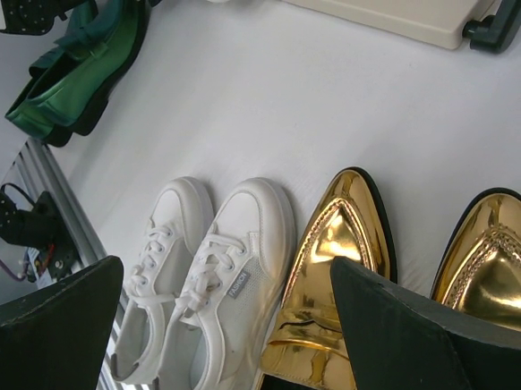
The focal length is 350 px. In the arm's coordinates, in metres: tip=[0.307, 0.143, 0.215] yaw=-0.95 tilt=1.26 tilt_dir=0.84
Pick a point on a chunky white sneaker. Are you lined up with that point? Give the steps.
Chunky white sneaker: pixel (227, 301)
Spot straight below the gripper: (355, 299)
Offset right in the image: about -0.101 m
Offset up in the image: about 0.000 m
Image right, in the arm's axes = (cos(yaw), sin(yaw)) = (cos(-0.95), sin(-0.95)) = (0.582, -0.813)
Image up, in the arm's axes = (-sin(yaw), cos(yaw)) = (0.813, 0.582)
Move = offset right * image right + offset up * image up = -0.101 * (0.582, -0.813) + 0.000 * (0.813, 0.582) = (-0.059, 0.082) m
Target = tip + move = (0.307, 0.143) + (-0.059, 0.082) = (0.248, 0.225) m
Distance to move = sqrt((-0.059)^2 + 0.082^2) = 0.101 m
Lined up (within 0.02 m)? 0.101 >= 0.02, so no
